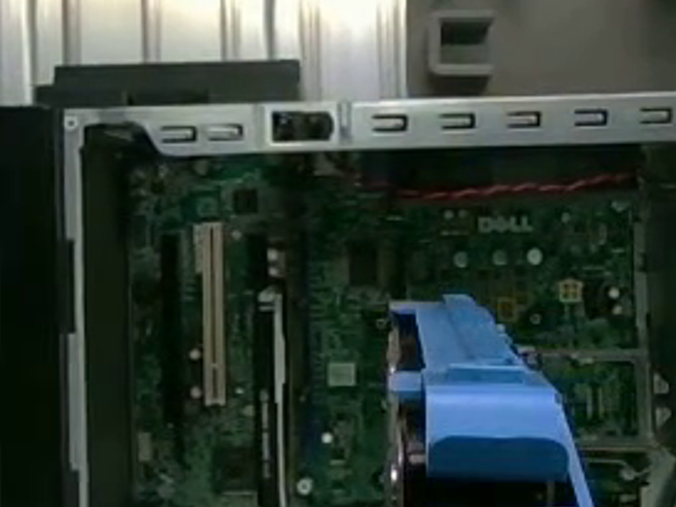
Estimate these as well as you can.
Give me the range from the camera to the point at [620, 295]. 0.475 m
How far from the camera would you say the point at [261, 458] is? 0.415 m
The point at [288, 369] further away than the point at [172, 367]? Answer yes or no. no
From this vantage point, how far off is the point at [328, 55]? 0.495 m
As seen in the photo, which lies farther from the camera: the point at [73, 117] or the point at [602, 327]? the point at [602, 327]
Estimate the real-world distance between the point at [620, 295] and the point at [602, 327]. 0.018 m
